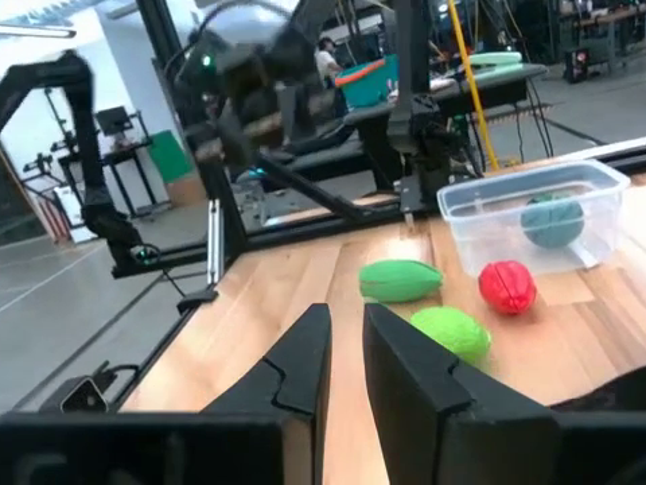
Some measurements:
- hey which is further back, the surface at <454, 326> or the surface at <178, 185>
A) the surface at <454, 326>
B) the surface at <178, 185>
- B) the surface at <178, 185>
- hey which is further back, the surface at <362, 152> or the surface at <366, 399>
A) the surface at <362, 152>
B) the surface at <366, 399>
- A) the surface at <362, 152>
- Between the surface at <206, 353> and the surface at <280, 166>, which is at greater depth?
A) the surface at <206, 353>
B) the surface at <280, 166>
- B) the surface at <280, 166>
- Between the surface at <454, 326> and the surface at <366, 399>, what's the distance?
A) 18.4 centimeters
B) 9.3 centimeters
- B) 9.3 centimeters
